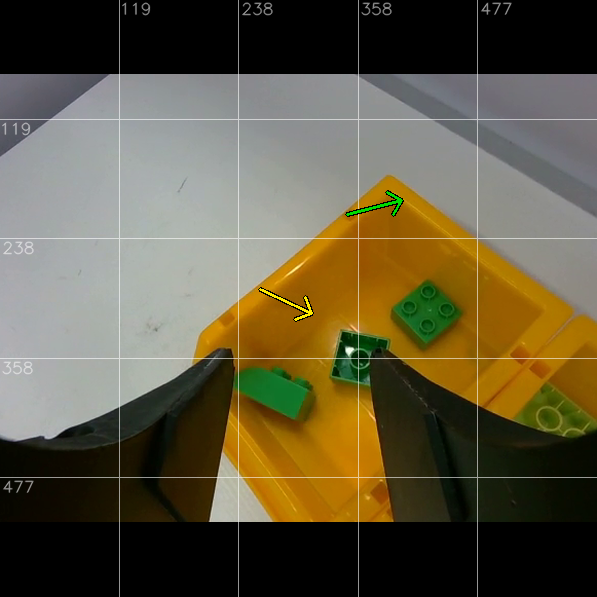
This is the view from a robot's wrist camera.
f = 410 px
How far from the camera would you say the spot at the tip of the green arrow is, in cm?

22.2

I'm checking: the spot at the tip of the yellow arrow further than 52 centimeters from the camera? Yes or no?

No.

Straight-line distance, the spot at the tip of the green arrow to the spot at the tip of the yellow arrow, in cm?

8.9

